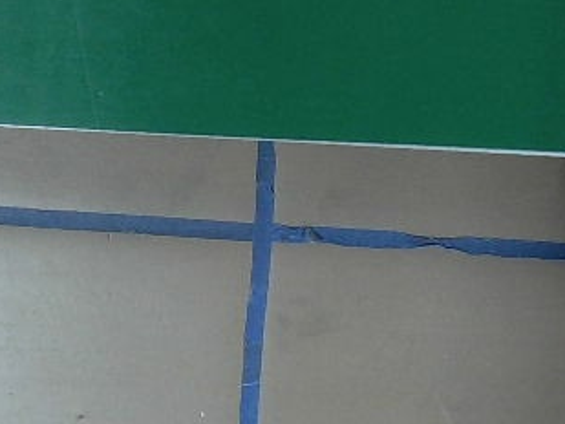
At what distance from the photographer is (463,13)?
0.383m

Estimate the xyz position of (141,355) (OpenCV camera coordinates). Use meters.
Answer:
(-0.078, 0.079, 0.462)

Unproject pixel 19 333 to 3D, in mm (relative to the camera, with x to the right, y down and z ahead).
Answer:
(-144, 67, 459)

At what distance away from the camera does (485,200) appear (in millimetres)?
462

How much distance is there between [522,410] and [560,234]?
100 mm

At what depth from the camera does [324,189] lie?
459 millimetres

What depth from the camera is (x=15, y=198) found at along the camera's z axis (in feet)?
1.488

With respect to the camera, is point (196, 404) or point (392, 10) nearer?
point (392, 10)

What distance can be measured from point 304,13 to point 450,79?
0.071 m

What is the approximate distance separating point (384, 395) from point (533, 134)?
168 millimetres

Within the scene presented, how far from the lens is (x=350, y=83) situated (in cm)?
38.3

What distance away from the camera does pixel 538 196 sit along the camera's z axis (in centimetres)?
46.3

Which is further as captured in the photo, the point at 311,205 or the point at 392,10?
the point at 311,205

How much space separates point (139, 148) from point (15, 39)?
97 millimetres

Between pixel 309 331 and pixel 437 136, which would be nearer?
pixel 437 136

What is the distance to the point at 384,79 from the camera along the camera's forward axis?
0.383 m

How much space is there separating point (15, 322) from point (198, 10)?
0.201 metres

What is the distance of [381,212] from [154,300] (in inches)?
5.19

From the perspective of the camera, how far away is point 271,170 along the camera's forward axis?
457 mm

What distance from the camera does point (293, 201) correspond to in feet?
1.505

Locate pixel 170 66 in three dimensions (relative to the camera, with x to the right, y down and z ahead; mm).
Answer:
(-49, -64, 380)
